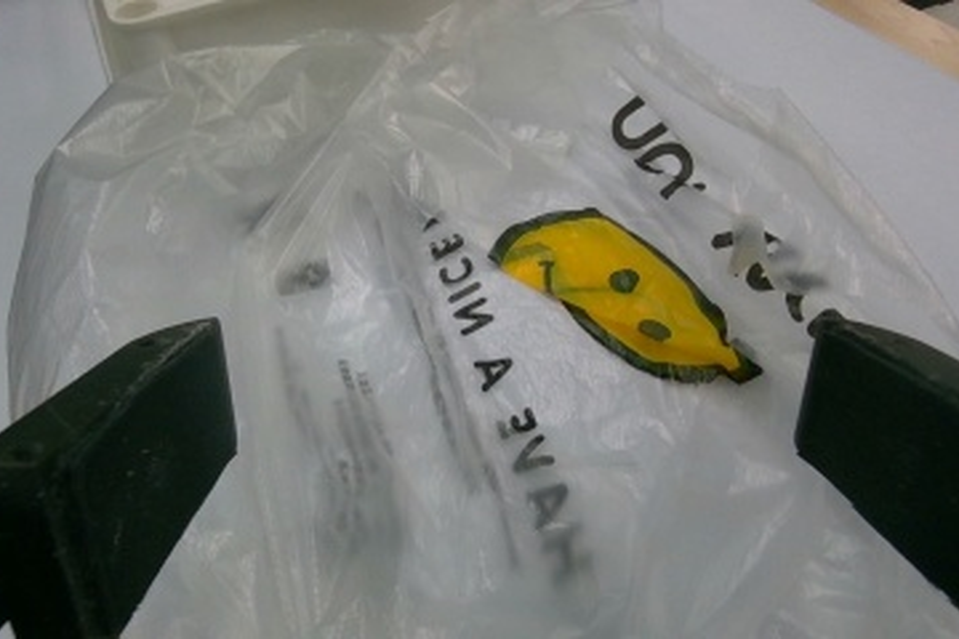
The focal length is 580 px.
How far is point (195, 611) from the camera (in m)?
0.152
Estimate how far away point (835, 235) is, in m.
0.169
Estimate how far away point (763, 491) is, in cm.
17.4
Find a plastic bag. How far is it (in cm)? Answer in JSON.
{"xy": [539, 267], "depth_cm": 23.4}
